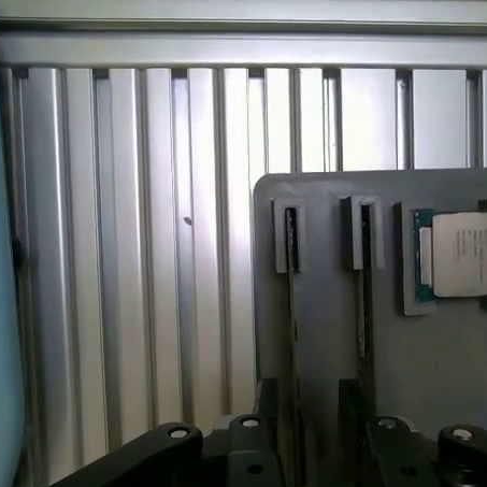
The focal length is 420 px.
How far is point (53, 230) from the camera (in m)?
0.22
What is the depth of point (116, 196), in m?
0.22
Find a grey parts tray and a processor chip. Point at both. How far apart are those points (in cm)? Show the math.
Grey parts tray: at (472, 362), depth ≈ 22.9 cm
Processor chip: at (467, 239), depth ≈ 21.2 cm
Offset across the image ≈ 6.7 cm
Depth offset = 22.9 − 21.2 = 1.7 cm
Total distance = √(offset across the image² + depth offset²) = √(6.7² + 1.7²) = 6.9 cm
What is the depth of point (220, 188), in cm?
22.6
